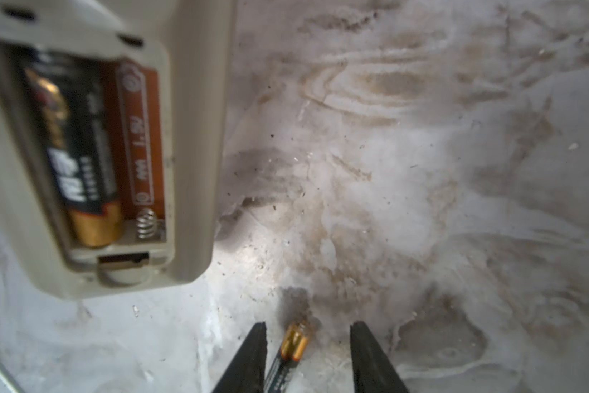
If the black battery at (287, 361) were slid straight toward the spring, would it move left or right across the image?
Answer: Left.
For a loop over y counting down from height-1 in top-left-origin pixel coordinates, which is reached first, the black battery at (287, 361) or the spring?
Answer: The black battery.
If I poke the right side of the black battery at (287, 361), as seen in the image, does it move closer to the loaded battery at (75, 153)?
Answer: Yes.
If both were identical tools, which would look smaller to this wrist camera, the spring or the black battery at (287, 361)?
Answer: The black battery.
Would a leftward sideways sweep of the gripper, in the camera's view, be the direction that could clip the spring?
Answer: Yes.
For the loaded battery at (75, 153) to come early in a sideways sweep across the picture, which side should the sweep start on, left or right?
Answer: Left.
